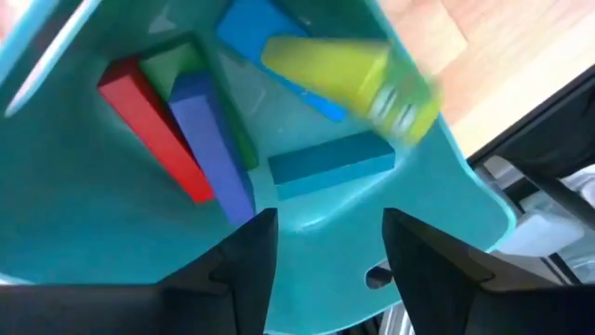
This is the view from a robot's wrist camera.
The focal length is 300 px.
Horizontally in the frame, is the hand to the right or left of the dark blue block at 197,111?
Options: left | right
right
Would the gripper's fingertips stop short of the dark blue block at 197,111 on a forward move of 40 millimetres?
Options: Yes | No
No
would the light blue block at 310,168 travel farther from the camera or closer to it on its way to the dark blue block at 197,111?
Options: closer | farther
closer
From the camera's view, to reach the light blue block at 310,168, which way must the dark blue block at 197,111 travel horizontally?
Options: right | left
right
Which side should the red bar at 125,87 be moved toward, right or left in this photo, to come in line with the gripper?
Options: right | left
right
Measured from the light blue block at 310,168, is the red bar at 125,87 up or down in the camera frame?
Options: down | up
up
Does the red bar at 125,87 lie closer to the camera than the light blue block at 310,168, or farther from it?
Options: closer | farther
closer
